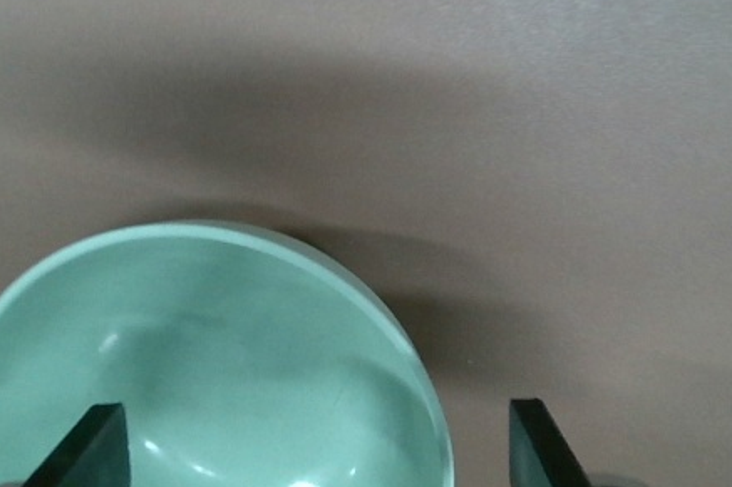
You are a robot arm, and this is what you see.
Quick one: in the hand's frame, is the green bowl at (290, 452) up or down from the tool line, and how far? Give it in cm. You'd move 4.0 centimetres down.
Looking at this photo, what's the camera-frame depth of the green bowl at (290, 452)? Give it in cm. That's 21.8 centimetres.
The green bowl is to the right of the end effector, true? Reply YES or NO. NO
